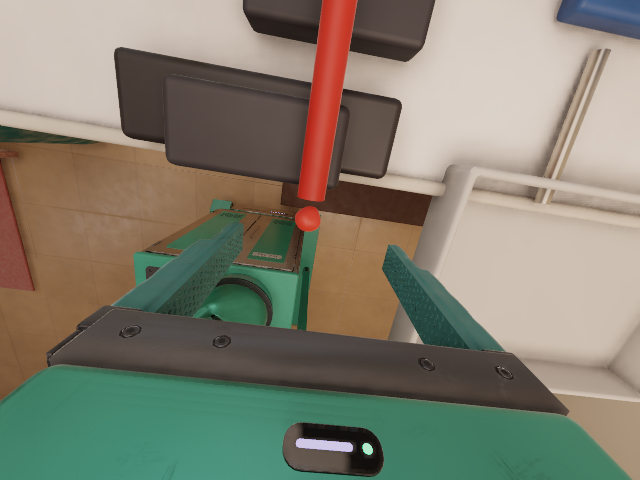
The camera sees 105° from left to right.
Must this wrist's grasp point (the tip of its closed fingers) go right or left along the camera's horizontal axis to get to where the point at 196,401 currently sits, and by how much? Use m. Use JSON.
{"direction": "left", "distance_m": 0.022}

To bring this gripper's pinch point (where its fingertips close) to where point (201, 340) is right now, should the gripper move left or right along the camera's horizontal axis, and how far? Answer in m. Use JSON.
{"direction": "left", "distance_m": 0.028}

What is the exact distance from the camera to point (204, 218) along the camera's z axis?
2.998 feet

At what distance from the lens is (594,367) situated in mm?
506

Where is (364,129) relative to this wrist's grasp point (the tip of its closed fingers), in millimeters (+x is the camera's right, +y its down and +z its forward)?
(55, -134, 76)

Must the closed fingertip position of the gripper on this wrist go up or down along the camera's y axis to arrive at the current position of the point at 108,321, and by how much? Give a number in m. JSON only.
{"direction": "down", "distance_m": 0.017}

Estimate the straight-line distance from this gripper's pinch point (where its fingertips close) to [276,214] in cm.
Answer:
97.7

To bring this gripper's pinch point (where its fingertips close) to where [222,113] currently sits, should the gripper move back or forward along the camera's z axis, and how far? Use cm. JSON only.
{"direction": "forward", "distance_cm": 5.1}

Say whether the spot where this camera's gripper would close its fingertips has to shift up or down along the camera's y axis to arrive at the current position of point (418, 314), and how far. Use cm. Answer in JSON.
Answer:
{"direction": "down", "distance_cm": 3.7}

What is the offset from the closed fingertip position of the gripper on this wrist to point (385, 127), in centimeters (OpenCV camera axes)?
(8.0, -13.6, 7.6)

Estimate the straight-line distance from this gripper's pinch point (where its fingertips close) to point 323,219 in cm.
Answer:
116.2

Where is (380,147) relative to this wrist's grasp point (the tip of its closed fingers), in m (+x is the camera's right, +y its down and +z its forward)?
(0.076, -0.116, 0.083)

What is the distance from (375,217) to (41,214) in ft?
5.948

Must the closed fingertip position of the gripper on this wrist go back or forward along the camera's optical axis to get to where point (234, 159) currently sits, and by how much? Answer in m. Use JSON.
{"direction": "forward", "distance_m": 0.067}

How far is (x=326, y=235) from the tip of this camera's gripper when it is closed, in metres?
1.189

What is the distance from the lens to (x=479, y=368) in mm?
73

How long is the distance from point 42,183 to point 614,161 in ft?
6.861

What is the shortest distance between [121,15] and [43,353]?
7.719ft

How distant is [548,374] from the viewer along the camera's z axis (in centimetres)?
46.5

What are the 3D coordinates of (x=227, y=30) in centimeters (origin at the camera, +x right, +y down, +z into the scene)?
(-11.3, -25.6, 30.0)
